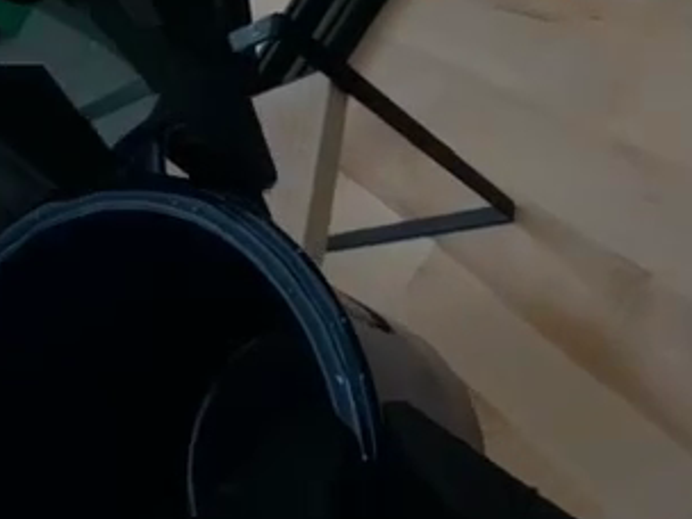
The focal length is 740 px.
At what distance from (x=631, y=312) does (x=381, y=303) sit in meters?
0.143

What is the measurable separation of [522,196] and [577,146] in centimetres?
3.6

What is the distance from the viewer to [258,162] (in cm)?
15.8

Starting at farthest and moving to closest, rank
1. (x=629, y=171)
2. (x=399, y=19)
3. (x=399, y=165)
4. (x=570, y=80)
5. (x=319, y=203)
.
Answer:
(x=399, y=19), (x=399, y=165), (x=570, y=80), (x=629, y=171), (x=319, y=203)

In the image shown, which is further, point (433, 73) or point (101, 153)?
point (433, 73)

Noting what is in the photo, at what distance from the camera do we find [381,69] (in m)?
0.501

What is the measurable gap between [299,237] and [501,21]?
247 millimetres

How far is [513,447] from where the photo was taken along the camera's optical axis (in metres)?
0.344

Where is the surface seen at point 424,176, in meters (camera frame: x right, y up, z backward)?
(0.045, 0.048, -0.443)

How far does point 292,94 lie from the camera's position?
301 millimetres

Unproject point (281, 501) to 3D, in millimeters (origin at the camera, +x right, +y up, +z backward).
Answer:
(-6, -24, -71)

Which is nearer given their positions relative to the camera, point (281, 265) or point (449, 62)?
point (281, 265)

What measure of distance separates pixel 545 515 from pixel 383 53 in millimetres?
464

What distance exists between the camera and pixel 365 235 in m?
0.456

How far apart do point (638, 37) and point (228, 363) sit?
0.302m

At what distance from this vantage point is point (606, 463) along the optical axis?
1.031 feet

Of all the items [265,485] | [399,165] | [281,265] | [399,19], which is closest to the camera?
[265,485]

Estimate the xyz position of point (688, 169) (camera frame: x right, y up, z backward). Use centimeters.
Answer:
(15.2, 3.9, -34.1)

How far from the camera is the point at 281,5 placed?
60.3cm

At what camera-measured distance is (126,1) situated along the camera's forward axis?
5.84 inches

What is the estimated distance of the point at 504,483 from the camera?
0.076m

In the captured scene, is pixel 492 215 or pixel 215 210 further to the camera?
pixel 492 215

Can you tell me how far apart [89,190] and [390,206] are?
328 mm
